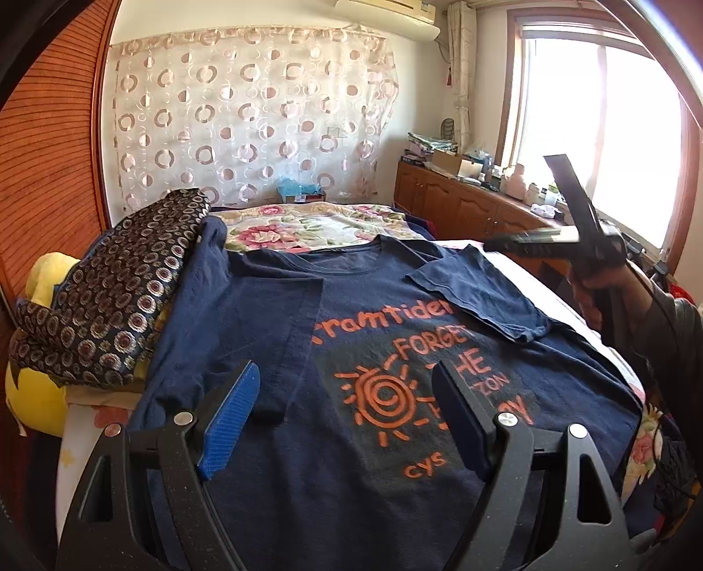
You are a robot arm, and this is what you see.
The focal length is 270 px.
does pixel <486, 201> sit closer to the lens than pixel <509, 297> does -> nope
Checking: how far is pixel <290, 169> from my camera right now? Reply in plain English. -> 1.86m or so.
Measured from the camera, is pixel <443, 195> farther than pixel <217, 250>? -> yep
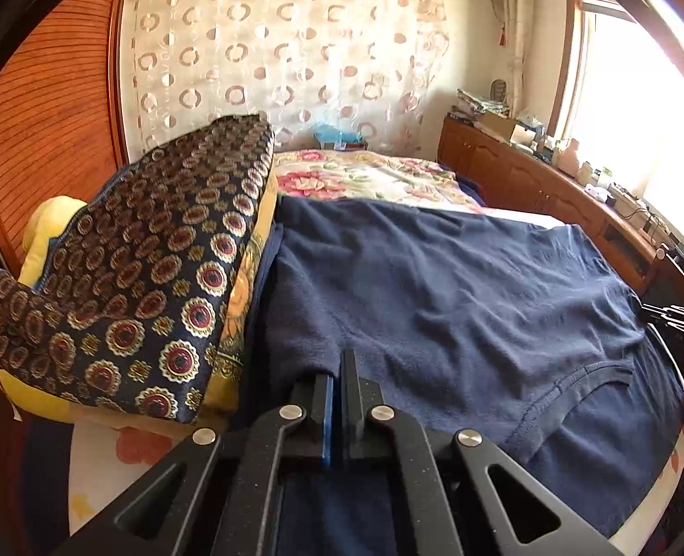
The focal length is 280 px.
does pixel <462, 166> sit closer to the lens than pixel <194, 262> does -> nope
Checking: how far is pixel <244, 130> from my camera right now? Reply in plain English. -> 0.24m or so.
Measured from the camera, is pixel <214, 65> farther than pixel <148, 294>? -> yep
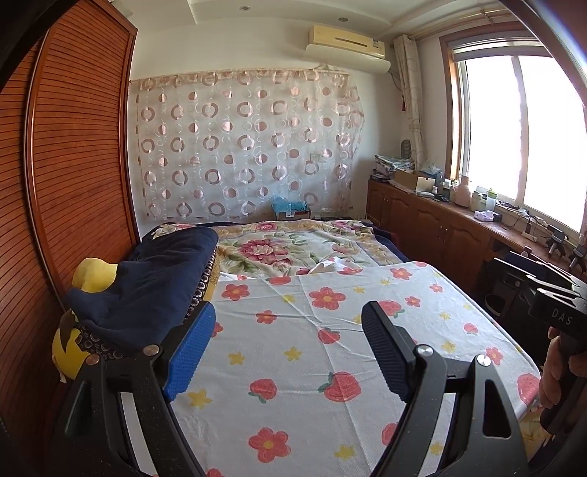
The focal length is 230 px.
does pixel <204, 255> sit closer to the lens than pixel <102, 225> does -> yep
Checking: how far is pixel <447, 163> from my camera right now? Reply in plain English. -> 1.53m or so.
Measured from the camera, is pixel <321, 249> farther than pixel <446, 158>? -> nope
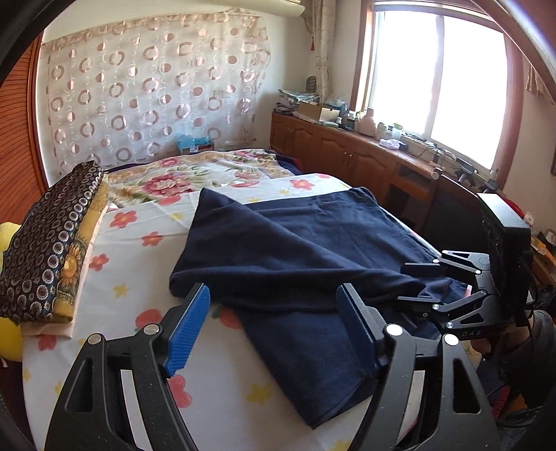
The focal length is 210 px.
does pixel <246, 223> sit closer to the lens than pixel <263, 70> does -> yep
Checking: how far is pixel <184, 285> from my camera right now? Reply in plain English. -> 0.21m or so.
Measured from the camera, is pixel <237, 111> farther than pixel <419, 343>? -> yep
